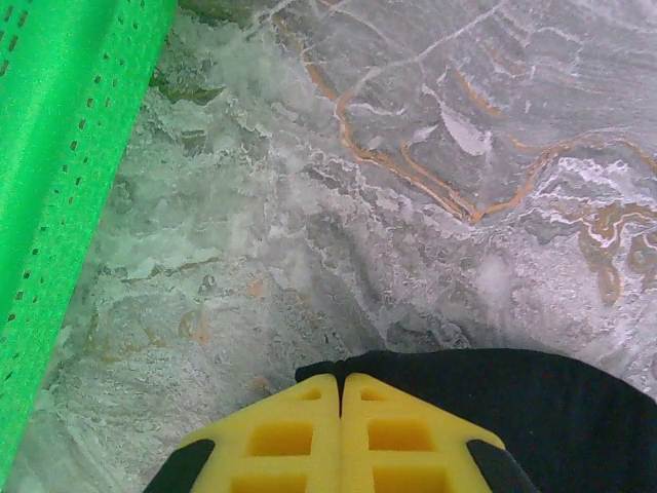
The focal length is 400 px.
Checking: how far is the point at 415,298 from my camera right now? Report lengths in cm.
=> Its depth is about 18.8 centimeters.
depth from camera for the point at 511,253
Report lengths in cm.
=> The point at 511,253 sits about 18.8 centimeters away.
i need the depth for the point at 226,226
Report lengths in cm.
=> It's 18.6 centimeters away.
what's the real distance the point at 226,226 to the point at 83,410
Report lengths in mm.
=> 109 millimeters
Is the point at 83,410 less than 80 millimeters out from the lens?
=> No.
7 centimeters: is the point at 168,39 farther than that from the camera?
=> Yes.
